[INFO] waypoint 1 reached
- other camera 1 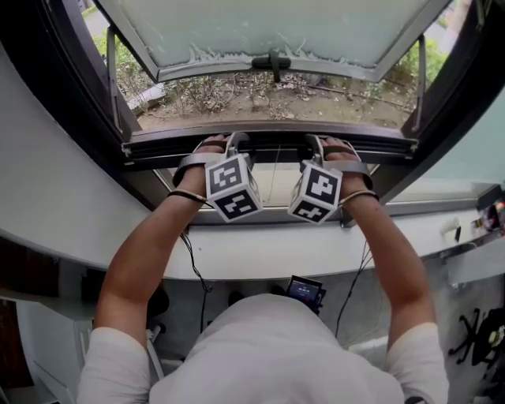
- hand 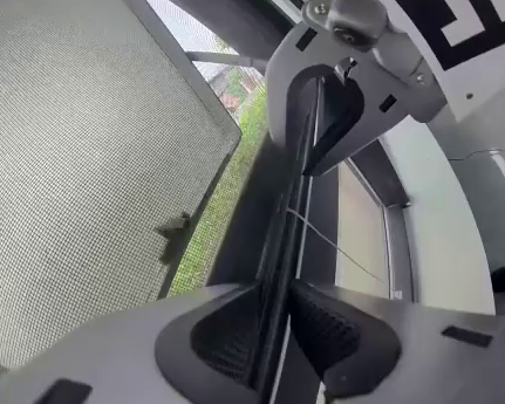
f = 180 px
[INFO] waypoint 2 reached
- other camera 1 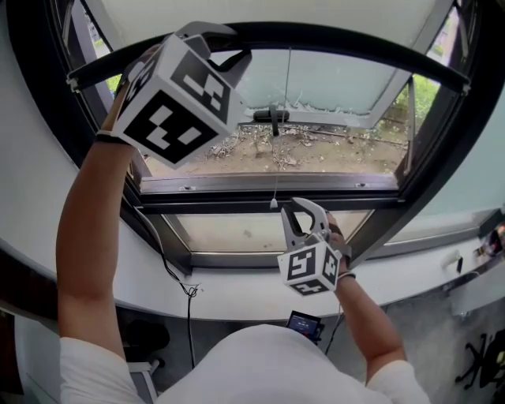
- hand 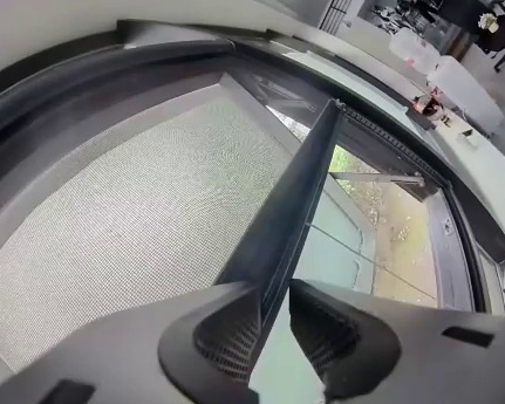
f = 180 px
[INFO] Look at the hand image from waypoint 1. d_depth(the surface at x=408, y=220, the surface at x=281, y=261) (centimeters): 47.7
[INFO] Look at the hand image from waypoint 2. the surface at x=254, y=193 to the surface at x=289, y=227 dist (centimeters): 29.5
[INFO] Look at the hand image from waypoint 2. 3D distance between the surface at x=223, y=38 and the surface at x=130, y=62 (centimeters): 34.7
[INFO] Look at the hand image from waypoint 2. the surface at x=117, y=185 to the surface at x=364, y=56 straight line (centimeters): 308.5
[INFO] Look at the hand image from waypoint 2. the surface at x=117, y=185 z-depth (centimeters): 27.0
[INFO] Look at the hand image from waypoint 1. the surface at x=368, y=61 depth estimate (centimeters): 7.3
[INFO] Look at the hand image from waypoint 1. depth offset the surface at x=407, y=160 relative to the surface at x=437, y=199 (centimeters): 19.7
